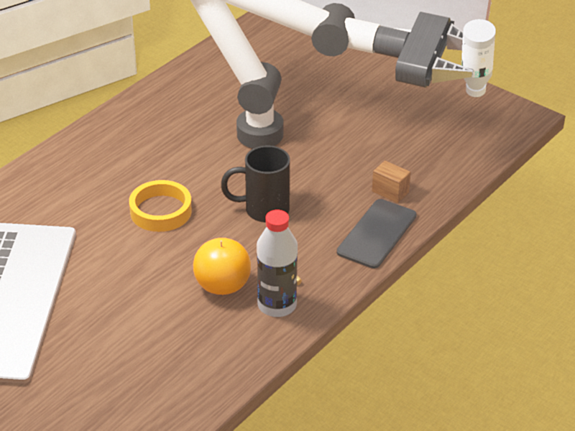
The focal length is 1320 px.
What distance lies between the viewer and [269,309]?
182.9 centimetres

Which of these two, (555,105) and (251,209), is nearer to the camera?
(251,209)

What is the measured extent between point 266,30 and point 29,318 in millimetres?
815

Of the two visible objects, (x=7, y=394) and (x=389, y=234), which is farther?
(x=389, y=234)

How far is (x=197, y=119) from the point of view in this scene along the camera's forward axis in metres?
2.185

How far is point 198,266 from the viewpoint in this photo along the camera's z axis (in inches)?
72.20

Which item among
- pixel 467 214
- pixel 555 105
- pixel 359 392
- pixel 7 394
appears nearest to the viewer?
pixel 7 394

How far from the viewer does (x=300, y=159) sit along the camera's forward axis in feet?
6.910

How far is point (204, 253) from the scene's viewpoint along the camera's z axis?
6.012 ft

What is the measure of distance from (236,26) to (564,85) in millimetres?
1689

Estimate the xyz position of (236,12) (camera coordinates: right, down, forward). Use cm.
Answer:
(-14.4, -57.8, 376.4)

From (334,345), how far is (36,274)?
1015mm

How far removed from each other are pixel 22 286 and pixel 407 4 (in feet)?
4.483

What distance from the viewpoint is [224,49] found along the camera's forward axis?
2030 mm

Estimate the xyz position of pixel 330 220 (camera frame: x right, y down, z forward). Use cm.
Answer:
(6.6, 0.7, 199.3)

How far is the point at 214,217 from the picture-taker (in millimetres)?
1996

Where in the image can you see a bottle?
(478, 54)

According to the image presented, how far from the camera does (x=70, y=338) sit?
1.801 meters
